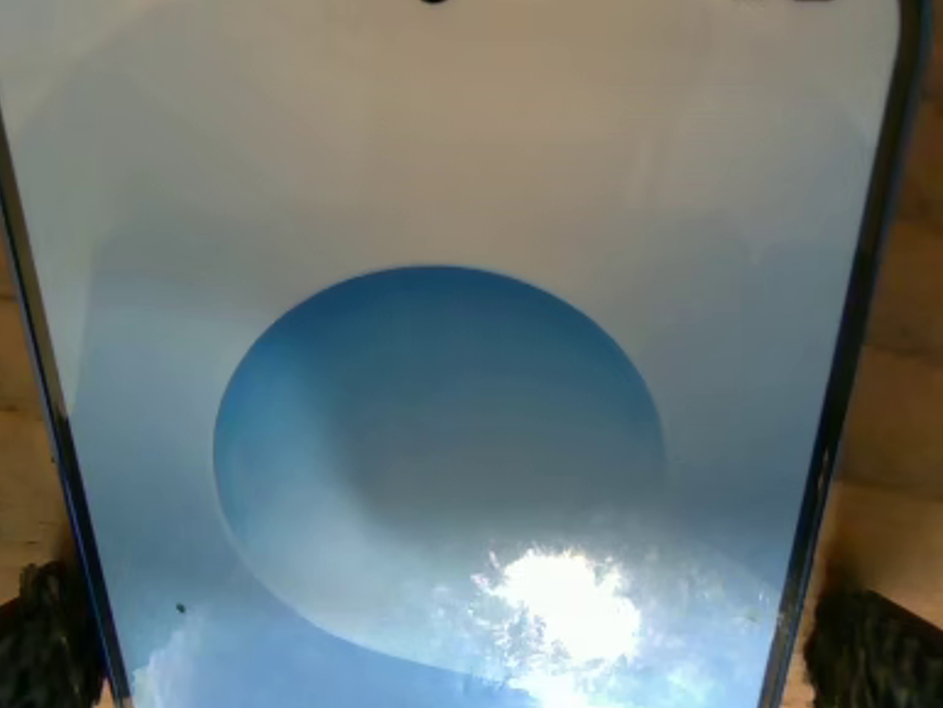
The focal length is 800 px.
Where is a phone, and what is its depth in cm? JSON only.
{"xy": [442, 165], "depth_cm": 6.5}
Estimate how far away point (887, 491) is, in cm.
8.8
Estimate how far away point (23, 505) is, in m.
0.089
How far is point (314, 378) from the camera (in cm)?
7.3
